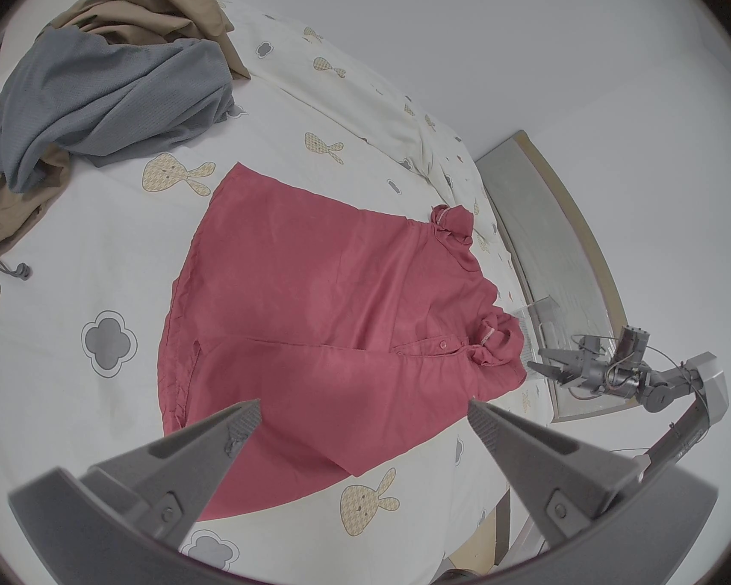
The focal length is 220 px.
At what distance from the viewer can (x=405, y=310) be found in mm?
305

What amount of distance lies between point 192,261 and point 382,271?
0.723ft

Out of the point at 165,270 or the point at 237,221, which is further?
the point at 237,221

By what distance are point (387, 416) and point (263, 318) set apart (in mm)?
151

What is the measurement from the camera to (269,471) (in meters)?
0.131

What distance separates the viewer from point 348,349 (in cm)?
21.4

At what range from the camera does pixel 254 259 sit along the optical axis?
20.1 centimetres

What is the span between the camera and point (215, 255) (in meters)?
0.176

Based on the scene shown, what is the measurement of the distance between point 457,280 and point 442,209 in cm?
17.2

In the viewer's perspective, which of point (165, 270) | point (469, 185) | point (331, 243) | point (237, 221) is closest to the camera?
point (165, 270)

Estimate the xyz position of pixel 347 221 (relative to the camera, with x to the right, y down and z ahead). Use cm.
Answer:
(-2.5, -9.6, 29.3)

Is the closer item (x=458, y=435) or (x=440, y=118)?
(x=458, y=435)

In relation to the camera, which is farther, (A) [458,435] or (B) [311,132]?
(B) [311,132]

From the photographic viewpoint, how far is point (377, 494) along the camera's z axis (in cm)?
18.9

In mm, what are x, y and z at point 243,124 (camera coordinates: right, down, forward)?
(-181, -253, 257)

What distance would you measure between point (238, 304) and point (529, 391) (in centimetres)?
83.0

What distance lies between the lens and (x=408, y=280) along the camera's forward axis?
1.108ft

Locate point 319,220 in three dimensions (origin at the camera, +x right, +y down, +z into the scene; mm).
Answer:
(-57, -91, 267)

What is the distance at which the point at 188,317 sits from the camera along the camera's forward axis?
0.146 metres

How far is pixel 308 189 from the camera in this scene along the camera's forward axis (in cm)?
28.9

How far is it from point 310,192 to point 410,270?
189 mm

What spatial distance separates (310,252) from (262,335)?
0.109 m

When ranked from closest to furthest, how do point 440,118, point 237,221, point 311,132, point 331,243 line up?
point 237,221
point 331,243
point 311,132
point 440,118
